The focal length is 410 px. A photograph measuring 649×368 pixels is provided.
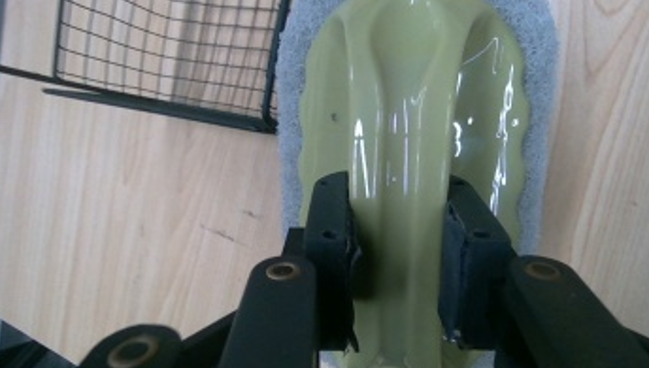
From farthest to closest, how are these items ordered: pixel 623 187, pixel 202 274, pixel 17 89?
pixel 17 89, pixel 202 274, pixel 623 187

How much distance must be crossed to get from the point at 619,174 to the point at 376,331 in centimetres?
15.5

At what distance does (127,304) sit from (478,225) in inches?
12.65

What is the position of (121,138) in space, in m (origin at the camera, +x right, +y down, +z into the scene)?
(-0.155, -0.035, 0.323)

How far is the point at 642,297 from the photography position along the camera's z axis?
0.174 meters

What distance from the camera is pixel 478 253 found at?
7.3 cm

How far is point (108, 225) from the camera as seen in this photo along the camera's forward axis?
333mm

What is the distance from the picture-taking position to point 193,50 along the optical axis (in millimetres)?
288

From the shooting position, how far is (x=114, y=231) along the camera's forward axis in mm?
330

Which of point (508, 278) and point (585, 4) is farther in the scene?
point (585, 4)

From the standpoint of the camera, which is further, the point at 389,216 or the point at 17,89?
the point at 17,89

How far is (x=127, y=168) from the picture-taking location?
32.1 centimetres

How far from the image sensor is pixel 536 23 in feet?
0.290

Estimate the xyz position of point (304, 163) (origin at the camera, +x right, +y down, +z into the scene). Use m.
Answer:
(-0.005, -0.005, 0.104)

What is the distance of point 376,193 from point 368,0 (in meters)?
0.039

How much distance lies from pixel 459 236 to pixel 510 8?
0.053 metres

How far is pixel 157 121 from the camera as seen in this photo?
305mm

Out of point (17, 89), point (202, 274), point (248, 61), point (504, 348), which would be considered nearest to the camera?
point (504, 348)

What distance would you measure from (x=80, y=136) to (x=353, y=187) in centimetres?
33.4

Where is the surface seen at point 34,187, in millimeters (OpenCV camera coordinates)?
(-256, 3, 376)

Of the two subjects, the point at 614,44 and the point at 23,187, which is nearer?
the point at 614,44

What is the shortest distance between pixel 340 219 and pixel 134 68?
0.290 meters

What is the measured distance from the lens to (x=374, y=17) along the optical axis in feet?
0.262
